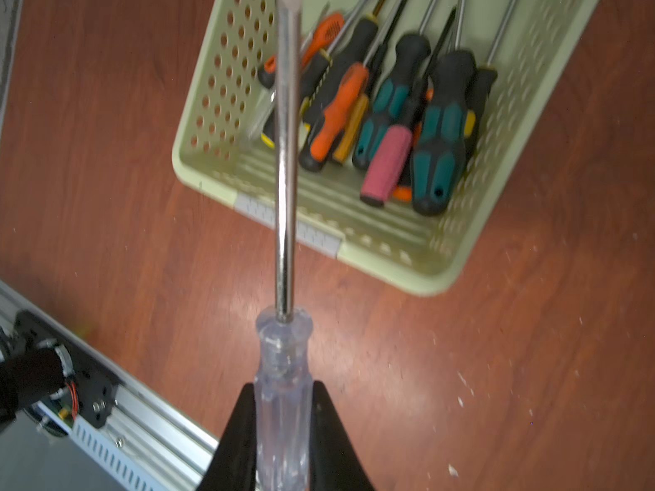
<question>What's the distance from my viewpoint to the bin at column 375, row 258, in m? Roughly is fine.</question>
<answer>about 0.17 m</answer>
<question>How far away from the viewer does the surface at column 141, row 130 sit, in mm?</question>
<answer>about 297 mm</answer>
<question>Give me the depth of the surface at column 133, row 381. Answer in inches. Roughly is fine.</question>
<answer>about 12 in</answer>
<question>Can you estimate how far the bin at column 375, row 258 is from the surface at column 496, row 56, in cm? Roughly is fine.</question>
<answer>about 18 cm</answer>
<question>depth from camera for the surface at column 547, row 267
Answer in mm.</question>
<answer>about 236 mm</answer>
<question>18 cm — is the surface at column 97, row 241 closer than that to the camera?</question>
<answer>no</answer>
